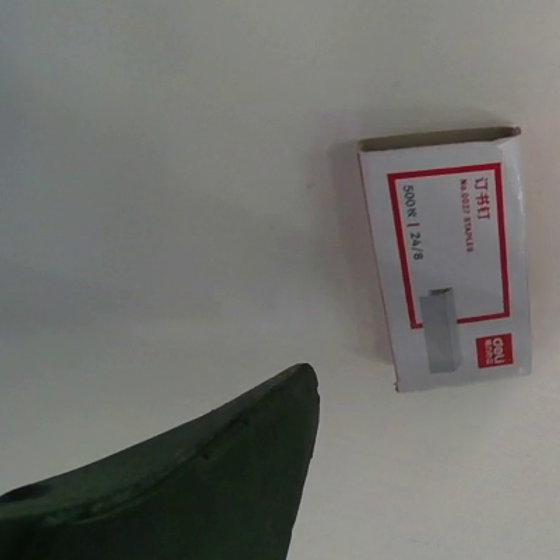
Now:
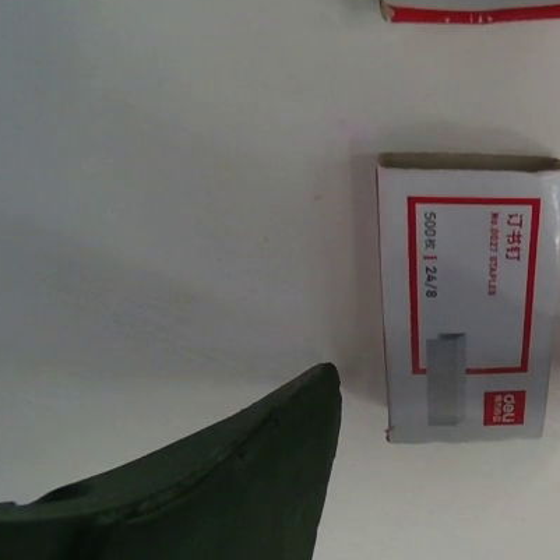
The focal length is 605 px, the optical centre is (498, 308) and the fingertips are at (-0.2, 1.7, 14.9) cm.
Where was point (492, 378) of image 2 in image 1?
[481, 325]
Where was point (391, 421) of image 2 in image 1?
[398, 374]
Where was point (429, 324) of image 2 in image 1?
[420, 283]
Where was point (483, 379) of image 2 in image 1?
[473, 326]
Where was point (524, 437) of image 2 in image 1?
[515, 375]
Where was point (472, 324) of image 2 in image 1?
[457, 279]
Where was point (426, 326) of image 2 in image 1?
[417, 285]
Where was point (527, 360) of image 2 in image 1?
[509, 306]
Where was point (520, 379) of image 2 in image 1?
[505, 323]
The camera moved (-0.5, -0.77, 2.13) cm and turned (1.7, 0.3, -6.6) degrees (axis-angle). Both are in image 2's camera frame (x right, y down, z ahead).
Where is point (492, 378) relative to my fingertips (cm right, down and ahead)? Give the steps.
Same point in image 1: (481, 325)
Lens distortion: small
Without the rotation = (481, 325) rotated by (-1.7, -0.3, 6.6) degrees = (475, 341)
Disparity in y = 341 - 378 = -37 px
Pixels from centre = 341 - 308 = 33 px
Depth = (focal length × move down - pixels from centre × move ahead) / disparity = (605 × (-0.77) - 33 × 2.13) / (-37) = (-465.85 - 70.29) / (-37) = -536.14 / (-37) = 14.5 cm
Right of the camera = (x - centre x) × depth / focal length = (492 - 498) × 14.5 / 605 = -0.1 cm
Down from the camera = (y - centre y) × depth / focal length = (378 - 308) × 14.5 / 605 = 1.7 cm
Offset = (right, down, depth) - fingertips = (-0.1, 1.7, 14.5) - (-0.2, 1.7, 14.9) = (0.1, 0.0, -0.4) cm
If I closed now, would that point be between the fingertips? yes
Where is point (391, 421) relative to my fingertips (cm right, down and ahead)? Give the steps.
Same point in image 1: (398, 374)
Lens distortion: small
Without the rotation = (398, 374) rotated by (-1.7, -0.3, 6.6) degrees = (386, 380)
Disparity in y = 380 - 421 = -41 px
Pixels from centre = 380 - 308 = 72 px
Depth = (focal length × move down - pixels from centre × move ahead) / disparity = (605 × (-0.77) - 72 × 2.13) / (-41) = (-465.85 - 153.36) / (-41) = -619.21 / (-41) = 15.1 cm
Right of the camera = (x - centre x) × depth / focal length = (391 - 498) × 15.1 / 605 = -2.7 cm
Down from the camera = (y - centre y) × depth / focal length = (421 - 308) × 15.1 / 605 = 2.8 cm
Offset = (right, down, depth) - fingertips = (-2.7, 2.8, 15.1) - (-0.2, 1.7, 14.9) = (-2.5, 1.1, 0.2) cm
If I closed now, would that point be between the fingertips? maybe
